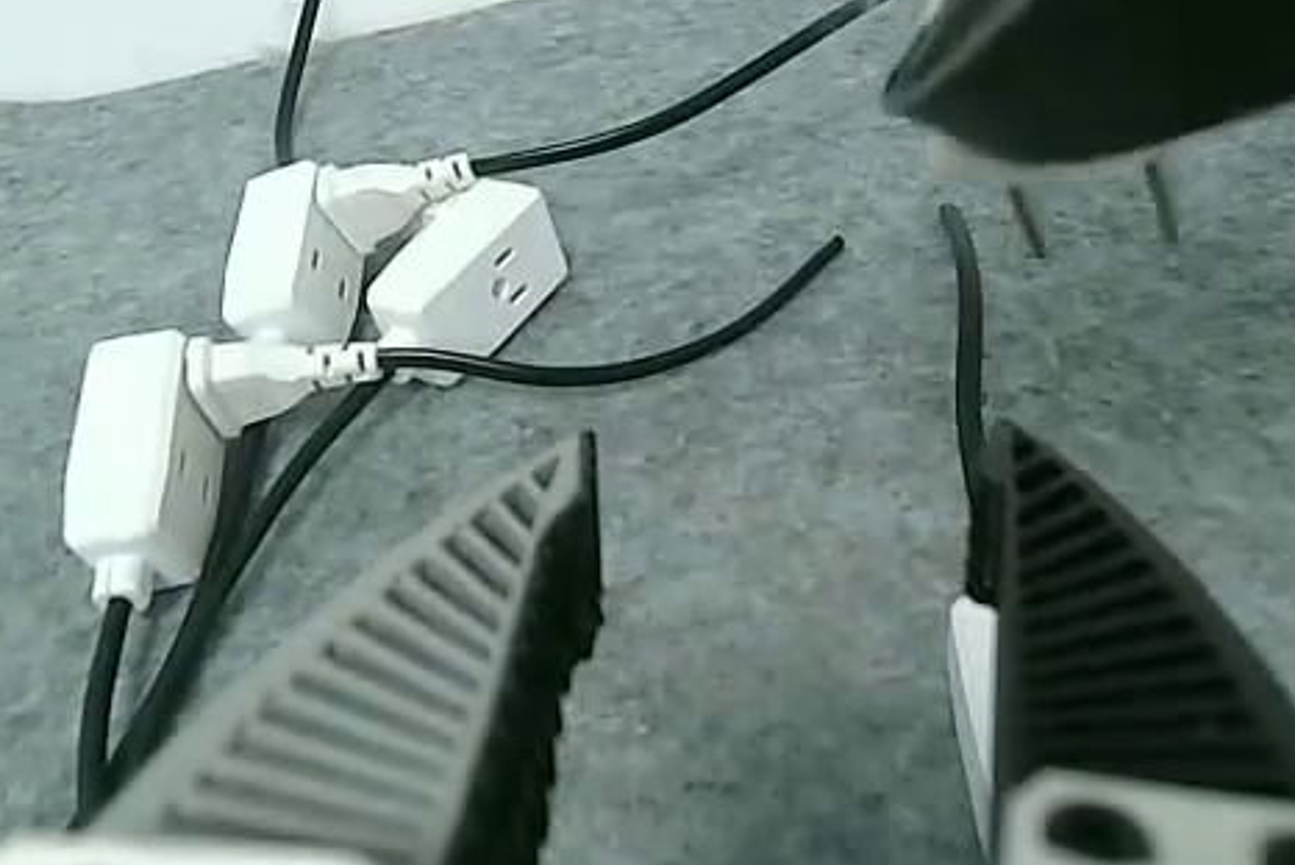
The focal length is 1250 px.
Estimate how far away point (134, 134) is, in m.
0.406
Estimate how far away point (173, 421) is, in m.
0.260
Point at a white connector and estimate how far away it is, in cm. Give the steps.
Pixel: (484, 262)
Opposite edges: (401, 346), (540, 198)
Size in pixels = √((540 - 401)² + (346 - 198)²) = 203 px
Physical size ≈ 5.0 cm
Depth = focal length · physical size / size in pixels = 1250 · 5.0 / 203 = 30.8 cm
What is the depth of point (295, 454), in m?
0.272
